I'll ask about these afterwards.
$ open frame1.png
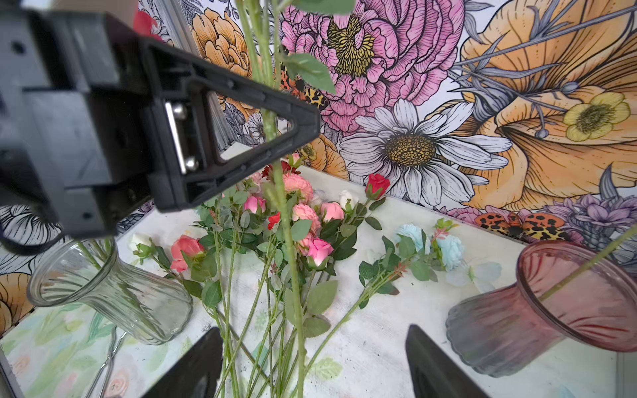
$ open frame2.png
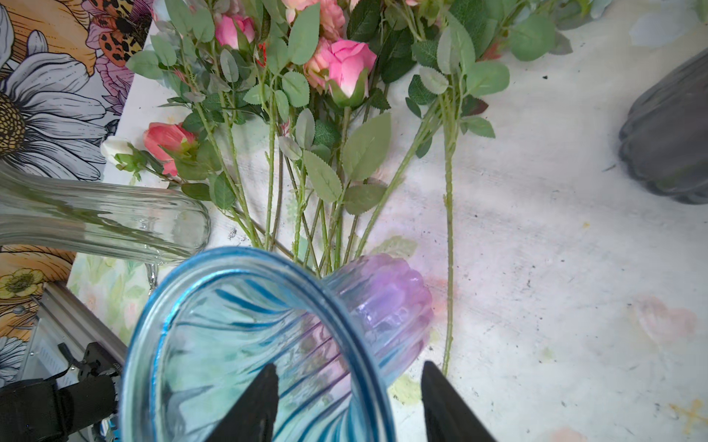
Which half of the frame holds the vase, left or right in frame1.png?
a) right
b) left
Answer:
a
